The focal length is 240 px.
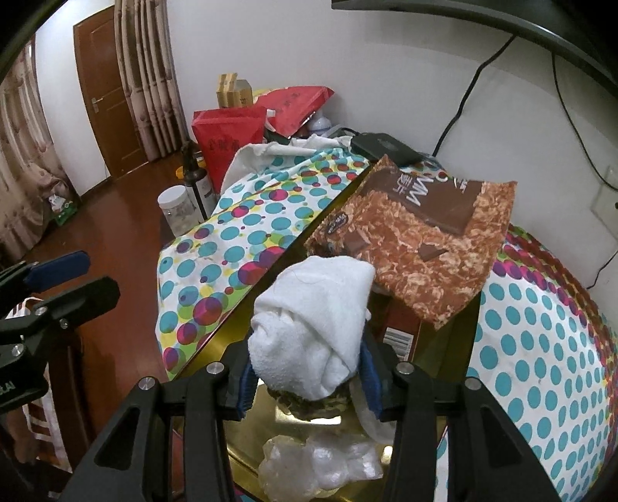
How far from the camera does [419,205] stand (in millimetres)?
136

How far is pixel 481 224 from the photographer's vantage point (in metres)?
0.115

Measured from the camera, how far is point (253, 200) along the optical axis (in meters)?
0.325

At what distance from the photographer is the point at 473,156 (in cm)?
31.6

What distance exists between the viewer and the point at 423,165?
38.7 centimetres

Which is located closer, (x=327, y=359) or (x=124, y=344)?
(x=327, y=359)

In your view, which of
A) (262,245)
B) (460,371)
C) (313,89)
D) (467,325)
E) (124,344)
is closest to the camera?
(460,371)

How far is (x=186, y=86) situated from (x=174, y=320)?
2.223m

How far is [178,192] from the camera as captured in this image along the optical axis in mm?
445

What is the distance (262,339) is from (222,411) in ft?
0.103

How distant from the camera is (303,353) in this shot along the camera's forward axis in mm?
84

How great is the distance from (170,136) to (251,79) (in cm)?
183.9

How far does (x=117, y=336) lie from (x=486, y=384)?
1303mm

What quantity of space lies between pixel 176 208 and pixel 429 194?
48.0cm

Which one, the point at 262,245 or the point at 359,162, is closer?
the point at 262,245

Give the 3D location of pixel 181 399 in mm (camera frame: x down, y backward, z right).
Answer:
(47, -63, -44)

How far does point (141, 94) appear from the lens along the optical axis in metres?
1.449

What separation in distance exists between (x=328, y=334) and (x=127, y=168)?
2.903 m

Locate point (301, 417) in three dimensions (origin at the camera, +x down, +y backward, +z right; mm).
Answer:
(96, -125, -5)

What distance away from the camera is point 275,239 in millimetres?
274

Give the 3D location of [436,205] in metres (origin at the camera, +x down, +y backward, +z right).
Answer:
(-0.036, -0.132, 0.081)

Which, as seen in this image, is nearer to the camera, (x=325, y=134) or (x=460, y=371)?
(x=460, y=371)

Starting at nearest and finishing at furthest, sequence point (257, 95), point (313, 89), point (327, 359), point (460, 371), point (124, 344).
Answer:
point (327, 359)
point (460, 371)
point (313, 89)
point (257, 95)
point (124, 344)
